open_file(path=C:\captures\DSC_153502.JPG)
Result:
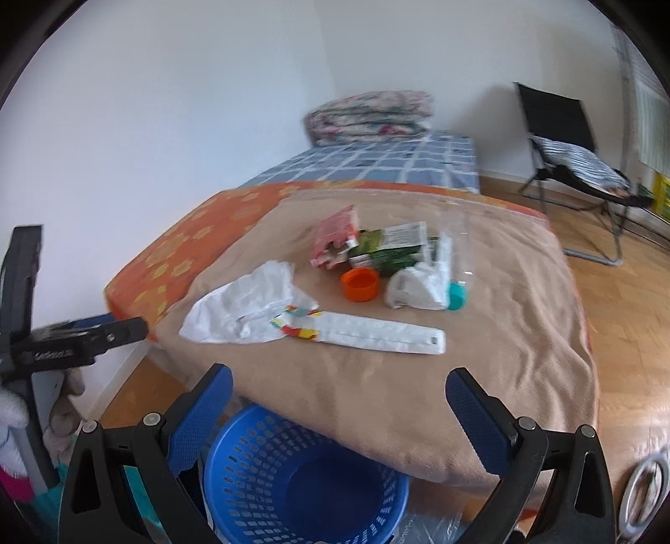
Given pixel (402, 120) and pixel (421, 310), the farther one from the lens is pixel (402, 120).
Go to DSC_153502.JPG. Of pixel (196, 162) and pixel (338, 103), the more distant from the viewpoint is pixel (338, 103).
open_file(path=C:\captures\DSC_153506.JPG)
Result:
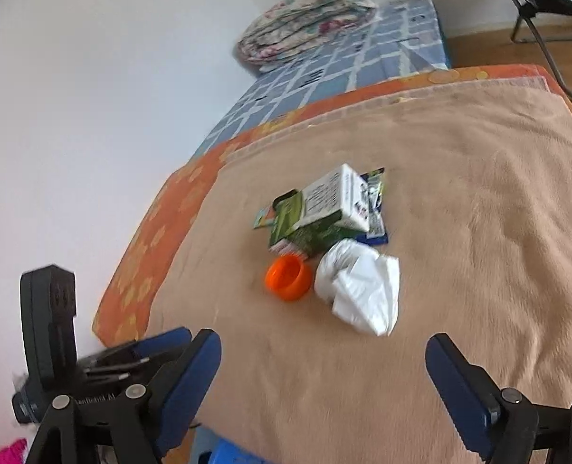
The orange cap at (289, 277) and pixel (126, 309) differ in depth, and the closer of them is the orange cap at (289, 277).
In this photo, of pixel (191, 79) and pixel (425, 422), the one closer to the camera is pixel (425, 422).
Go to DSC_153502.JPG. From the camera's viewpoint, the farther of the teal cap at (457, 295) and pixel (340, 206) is pixel (340, 206).
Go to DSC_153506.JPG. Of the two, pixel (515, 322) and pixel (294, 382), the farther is pixel (294, 382).
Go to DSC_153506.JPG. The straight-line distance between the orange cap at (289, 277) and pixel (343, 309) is 105 mm.
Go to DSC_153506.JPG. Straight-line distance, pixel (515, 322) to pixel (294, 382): 198 mm.
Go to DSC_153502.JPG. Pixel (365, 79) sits 1418 mm from the camera.
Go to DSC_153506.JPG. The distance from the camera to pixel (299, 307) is 293 mm.
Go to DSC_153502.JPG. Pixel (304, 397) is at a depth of 261 mm.
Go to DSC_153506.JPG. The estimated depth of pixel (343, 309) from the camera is 218 mm.
